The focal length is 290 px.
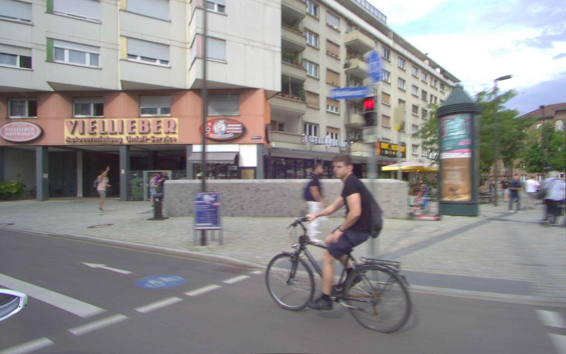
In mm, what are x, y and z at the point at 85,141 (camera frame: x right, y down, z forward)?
(-12965, -2587, 18923)

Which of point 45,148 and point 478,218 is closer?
point 478,218

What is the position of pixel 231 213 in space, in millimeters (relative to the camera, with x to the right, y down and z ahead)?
(-2017, 1157, 11305)

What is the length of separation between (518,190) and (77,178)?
29.0 m

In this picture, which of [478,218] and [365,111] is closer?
[365,111]

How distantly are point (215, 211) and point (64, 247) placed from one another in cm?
397

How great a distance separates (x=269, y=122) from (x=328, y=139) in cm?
680

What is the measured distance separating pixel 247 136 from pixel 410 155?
30.7m

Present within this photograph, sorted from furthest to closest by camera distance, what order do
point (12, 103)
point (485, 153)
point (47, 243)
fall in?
point (12, 103), point (485, 153), point (47, 243)

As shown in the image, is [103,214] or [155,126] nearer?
[103,214]

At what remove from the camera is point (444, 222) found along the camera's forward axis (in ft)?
34.9

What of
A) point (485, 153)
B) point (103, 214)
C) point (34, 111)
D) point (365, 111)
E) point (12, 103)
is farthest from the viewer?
point (34, 111)

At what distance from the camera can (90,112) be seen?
856 inches

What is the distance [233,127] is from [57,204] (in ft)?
36.0

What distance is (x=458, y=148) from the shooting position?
11.7m

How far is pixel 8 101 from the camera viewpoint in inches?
756

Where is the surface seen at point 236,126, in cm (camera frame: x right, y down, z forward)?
(-293, -340, 1824)

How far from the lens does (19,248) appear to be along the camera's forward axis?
22.9 ft

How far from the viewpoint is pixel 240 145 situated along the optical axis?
18467 mm

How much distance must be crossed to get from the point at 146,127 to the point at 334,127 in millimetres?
17747

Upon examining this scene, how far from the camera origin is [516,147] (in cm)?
2372

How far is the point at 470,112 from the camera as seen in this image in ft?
37.8

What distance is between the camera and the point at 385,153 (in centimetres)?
3229
